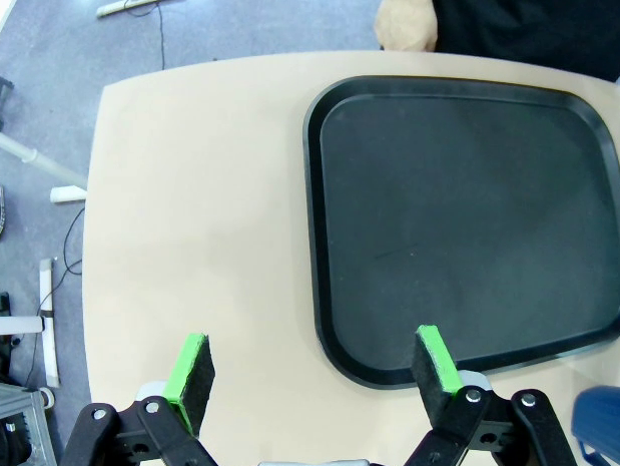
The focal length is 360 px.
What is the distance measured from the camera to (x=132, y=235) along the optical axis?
30.0 centimetres

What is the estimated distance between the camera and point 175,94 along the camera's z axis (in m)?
0.32

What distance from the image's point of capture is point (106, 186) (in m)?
0.31

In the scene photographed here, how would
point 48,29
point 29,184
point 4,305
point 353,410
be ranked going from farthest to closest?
point 48,29, point 29,184, point 4,305, point 353,410

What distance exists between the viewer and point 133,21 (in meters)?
1.40

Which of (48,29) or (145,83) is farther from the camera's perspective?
(48,29)

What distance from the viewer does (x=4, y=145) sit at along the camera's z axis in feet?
2.29

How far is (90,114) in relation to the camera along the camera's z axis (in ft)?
4.30

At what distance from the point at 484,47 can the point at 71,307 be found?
1.45m

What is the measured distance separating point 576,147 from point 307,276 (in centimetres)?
31.3

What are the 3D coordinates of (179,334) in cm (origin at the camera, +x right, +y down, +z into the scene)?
(-11.0, 8.5, 28.5)

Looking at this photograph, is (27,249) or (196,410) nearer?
(196,410)

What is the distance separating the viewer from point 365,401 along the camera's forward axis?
27.3cm

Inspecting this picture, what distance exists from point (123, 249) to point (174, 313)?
3.01 inches

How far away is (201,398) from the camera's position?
10.6 centimetres

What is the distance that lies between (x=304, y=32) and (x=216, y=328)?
1384 millimetres

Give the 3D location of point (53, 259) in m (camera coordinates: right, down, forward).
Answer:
(-1.015, 0.099, 1.182)

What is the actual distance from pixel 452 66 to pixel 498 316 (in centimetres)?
24.7

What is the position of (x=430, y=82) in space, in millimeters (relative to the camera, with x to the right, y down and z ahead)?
(113, -142, 309)

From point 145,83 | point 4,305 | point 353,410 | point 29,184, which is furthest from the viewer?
point 29,184

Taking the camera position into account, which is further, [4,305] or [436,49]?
[4,305]

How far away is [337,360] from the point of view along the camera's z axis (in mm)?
266

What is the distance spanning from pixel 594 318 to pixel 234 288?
348mm
